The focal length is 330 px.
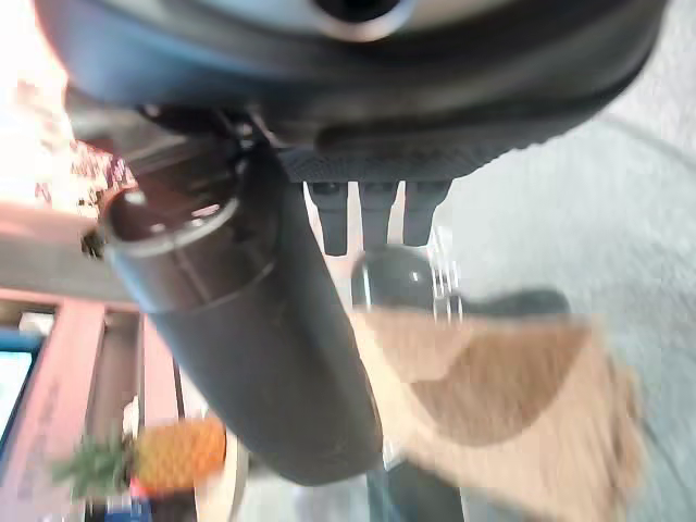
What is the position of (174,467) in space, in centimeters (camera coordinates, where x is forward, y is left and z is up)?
(46.0, 24.3, -27.5)

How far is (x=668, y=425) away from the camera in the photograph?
0.542ft

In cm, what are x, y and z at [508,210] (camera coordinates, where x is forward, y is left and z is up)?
(58.7, -28.8, 10.9)

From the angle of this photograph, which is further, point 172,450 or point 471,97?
point 172,450

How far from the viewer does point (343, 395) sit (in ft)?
0.282

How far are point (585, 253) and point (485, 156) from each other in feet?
1.709

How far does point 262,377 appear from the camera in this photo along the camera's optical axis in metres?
0.072

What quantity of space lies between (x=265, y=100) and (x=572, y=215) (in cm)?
57.8

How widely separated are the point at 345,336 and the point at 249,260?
0.036 metres

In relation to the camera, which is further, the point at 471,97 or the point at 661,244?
the point at 661,244

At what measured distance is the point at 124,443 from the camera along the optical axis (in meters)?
0.460

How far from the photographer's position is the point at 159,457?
1.506 ft

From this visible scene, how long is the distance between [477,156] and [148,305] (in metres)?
0.070

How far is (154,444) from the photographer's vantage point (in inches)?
18.30

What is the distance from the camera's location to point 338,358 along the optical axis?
0.267ft

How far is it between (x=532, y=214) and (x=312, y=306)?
58.4 centimetres

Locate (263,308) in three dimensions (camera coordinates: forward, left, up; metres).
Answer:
(0.064, 0.016, -0.007)

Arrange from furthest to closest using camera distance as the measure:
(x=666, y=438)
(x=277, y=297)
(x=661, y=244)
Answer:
(x=661, y=244) > (x=666, y=438) > (x=277, y=297)

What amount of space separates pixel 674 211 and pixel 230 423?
562 mm

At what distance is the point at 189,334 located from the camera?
0.208 ft

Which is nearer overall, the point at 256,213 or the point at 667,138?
the point at 256,213

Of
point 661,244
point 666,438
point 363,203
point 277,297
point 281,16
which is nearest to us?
point 281,16

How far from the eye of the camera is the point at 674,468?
5.80 inches
